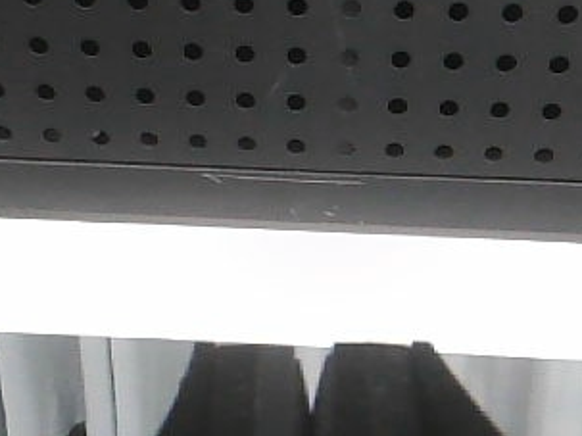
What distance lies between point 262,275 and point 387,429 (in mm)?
218

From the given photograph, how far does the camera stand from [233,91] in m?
0.292

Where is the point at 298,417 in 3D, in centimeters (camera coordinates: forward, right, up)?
(9.8, 0.1, -2.0)

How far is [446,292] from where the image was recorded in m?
0.309

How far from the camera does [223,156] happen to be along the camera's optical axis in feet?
0.999

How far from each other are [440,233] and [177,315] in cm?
9.1

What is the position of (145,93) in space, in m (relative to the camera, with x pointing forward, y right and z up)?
(0.297, -0.046, 0.039)

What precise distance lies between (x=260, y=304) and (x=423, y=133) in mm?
77

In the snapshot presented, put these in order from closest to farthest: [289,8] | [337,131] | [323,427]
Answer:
[323,427] → [289,8] → [337,131]

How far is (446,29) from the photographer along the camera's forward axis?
27.6 cm

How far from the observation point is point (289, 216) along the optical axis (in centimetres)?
31.5

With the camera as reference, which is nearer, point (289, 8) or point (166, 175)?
point (289, 8)

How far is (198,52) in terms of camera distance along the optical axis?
286 mm

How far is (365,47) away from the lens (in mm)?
281

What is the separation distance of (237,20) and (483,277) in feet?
0.378

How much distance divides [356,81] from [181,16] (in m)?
0.056

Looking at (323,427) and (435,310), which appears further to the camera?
(435,310)

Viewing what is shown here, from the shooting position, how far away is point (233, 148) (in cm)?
30.3

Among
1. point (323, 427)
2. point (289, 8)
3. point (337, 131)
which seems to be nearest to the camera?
point (323, 427)

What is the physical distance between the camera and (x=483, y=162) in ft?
0.981

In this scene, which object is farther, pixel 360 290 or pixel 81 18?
pixel 360 290

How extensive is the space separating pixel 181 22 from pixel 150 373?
101.2 cm

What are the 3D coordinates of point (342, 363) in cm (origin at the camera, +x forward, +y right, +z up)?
(10.7, 0.6, -1.6)
